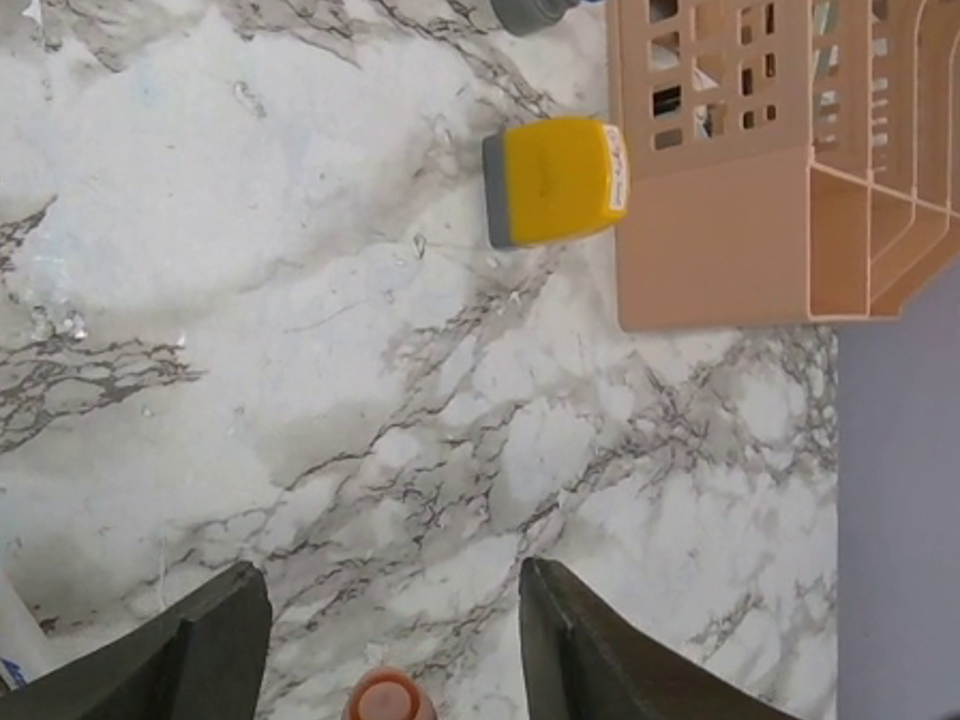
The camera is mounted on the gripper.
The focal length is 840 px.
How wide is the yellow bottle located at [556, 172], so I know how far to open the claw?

2.1 inches wide.

